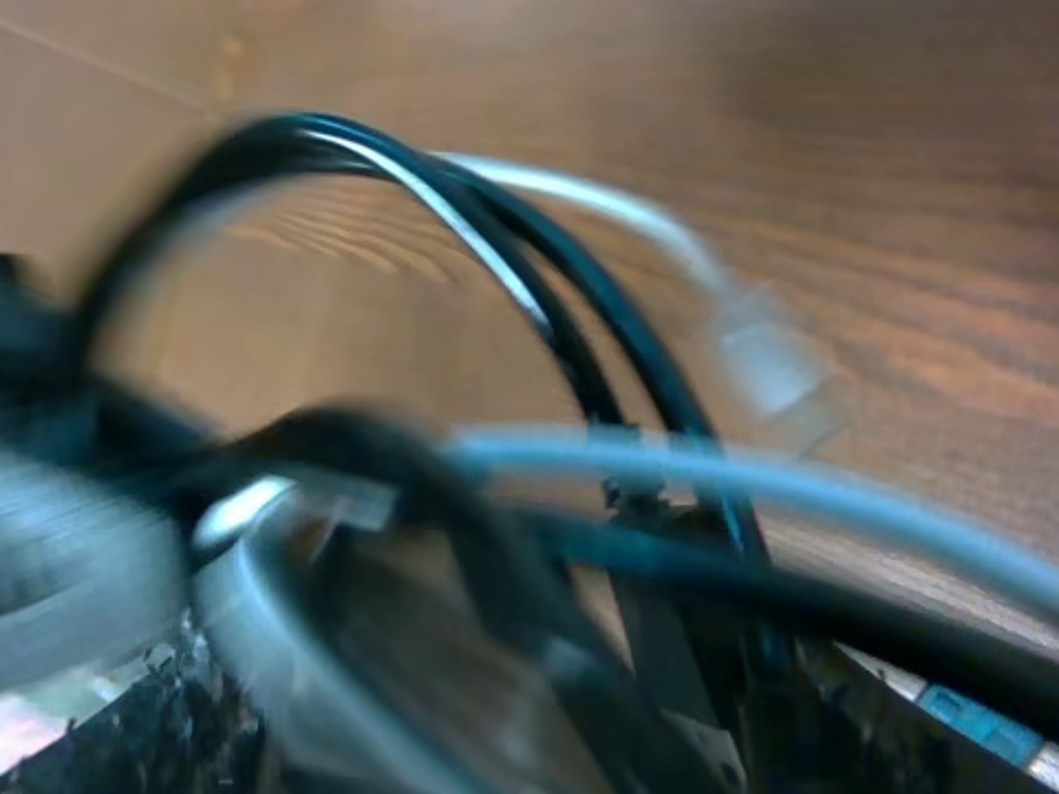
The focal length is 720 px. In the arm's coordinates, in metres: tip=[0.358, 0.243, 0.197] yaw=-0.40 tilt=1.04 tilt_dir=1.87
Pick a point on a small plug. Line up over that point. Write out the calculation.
Small plug: at (768, 365)
Spot straight below the gripper: (949, 634)
Gap right in the image ≈ -0.045 m
Gap up in the image ≈ 0.101 m
Image right, in the arm's axes = (cos(yaw), sin(yaw)) = (cos(-0.40), sin(-0.40)) = (0.921, -0.389)
Image up, in the arm's axes = (-sin(yaw), cos(yaw)) = (0.389, 0.921)
Move = gap right × image right + gap up × image up = -0.045 × (0.921, -0.389) + 0.101 × (0.389, 0.921) = (-0.002, 0.111) m
Target = tip + move = (0.358, 0.243) + (-0.002, 0.111) = (0.356, 0.354) m
Distance to move = √((-0.002)² + 0.111²) = 0.111 m
Lined up to begin with (within 0.02 m)? 0.111 ≥ 0.02, so no
